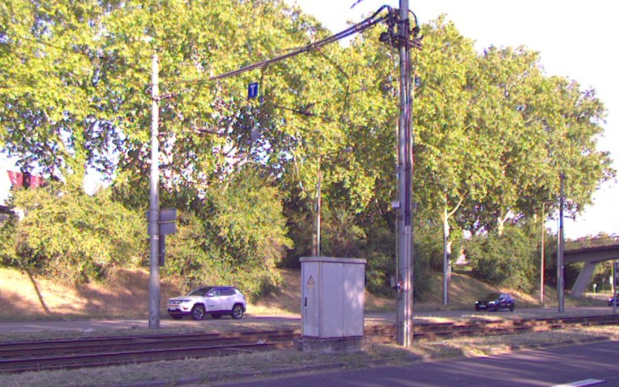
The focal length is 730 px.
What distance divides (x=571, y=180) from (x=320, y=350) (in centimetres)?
6728

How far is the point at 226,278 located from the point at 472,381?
115ft

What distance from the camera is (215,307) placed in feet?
117

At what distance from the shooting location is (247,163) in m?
53.0

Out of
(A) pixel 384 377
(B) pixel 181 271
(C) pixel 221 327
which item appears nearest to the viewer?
(A) pixel 384 377

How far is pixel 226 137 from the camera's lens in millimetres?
53440

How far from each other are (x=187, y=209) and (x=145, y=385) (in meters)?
38.4

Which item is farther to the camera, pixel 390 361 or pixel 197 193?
pixel 197 193

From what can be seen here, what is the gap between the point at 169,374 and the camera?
10.0m

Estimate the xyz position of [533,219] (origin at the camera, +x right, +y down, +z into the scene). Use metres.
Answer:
(23.52, 2.76, 79.69)

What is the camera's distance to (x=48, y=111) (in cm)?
3287

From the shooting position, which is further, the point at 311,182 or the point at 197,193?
the point at 311,182

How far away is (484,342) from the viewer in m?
16.9

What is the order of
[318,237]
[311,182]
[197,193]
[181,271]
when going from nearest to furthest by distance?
[181,271] → [197,193] → [318,237] → [311,182]

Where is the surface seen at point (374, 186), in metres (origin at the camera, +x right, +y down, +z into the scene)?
(5.87, -0.59, 69.14)

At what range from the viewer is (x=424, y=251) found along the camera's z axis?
7297cm

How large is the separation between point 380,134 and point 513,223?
2144 cm

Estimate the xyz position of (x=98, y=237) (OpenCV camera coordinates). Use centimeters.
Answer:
(-1082, 214, 3661)

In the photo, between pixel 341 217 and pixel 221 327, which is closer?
pixel 221 327

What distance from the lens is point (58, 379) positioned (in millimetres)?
9116

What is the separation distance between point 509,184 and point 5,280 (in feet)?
165

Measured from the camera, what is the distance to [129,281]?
136ft

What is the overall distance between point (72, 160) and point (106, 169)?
249 inches
